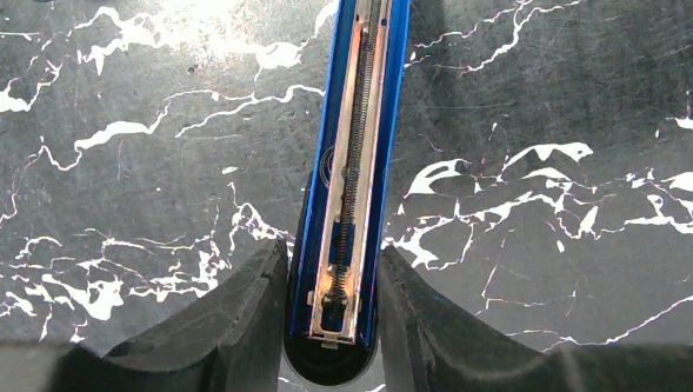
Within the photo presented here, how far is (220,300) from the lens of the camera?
0.096 meters

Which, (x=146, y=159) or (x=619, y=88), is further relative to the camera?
(x=146, y=159)

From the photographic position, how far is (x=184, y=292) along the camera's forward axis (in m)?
0.292

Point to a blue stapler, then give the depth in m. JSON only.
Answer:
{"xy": [357, 140], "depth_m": 0.155}

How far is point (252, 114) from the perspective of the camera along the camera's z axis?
0.790 ft

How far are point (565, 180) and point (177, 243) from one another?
0.655 ft

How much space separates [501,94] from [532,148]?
0.027 m

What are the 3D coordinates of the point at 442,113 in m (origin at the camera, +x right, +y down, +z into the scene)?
(0.042, -0.036, 0.220)

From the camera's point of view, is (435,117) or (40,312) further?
(40,312)

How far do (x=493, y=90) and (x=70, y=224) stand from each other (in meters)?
0.245

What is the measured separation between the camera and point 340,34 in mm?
169

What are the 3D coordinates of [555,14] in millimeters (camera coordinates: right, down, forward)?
(81, -70, 196)

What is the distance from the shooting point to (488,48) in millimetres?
206

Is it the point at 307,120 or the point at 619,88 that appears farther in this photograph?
the point at 307,120

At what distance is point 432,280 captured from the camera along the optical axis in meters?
0.252

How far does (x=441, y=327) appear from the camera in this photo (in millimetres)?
85

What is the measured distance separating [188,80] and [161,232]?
89 mm

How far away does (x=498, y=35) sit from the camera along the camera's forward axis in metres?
0.203
